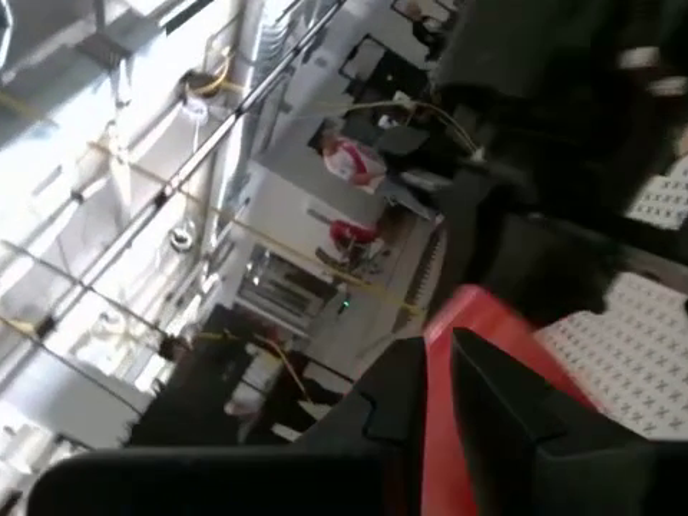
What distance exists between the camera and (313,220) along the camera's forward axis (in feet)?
19.02

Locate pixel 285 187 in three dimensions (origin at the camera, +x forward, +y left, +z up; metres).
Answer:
(5.718, 0.690, 0.856)

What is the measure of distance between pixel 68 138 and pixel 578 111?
344.5 centimetres

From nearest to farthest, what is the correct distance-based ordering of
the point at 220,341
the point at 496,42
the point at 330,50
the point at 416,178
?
the point at 496,42 → the point at 416,178 → the point at 220,341 → the point at 330,50

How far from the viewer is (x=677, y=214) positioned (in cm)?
29.7

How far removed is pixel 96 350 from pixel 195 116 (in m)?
2.26

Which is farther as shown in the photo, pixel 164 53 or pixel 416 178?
pixel 164 53

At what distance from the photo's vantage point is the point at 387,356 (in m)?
0.09

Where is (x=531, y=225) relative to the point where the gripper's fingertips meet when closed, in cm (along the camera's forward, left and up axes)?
(6.8, -5.3, 3.3)

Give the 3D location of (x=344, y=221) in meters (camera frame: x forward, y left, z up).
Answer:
(5.848, -0.019, 0.455)

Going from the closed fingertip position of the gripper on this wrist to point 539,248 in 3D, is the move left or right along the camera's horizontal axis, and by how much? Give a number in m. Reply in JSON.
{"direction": "right", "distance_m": 0.055}

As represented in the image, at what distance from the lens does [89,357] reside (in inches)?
143.49

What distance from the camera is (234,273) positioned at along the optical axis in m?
4.82

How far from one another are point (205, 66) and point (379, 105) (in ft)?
5.46

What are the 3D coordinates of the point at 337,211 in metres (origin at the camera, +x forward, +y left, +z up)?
(5.798, 0.069, 0.574)

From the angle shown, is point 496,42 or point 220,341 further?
point 220,341

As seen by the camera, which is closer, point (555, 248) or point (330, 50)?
point (555, 248)

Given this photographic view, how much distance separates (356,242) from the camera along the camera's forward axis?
19.831 feet

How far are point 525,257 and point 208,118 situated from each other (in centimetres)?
488.2

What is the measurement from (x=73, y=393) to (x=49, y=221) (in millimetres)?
1199

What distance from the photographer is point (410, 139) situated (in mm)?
233

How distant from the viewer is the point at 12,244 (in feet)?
10.22

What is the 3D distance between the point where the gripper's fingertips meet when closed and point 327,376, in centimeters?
296.9

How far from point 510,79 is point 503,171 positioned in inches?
1.76

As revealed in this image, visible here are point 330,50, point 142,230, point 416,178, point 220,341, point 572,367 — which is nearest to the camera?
point 416,178

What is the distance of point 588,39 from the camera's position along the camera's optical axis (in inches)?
5.41

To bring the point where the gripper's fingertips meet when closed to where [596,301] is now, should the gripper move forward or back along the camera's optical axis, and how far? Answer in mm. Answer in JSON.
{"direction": "forward", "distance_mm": 58}
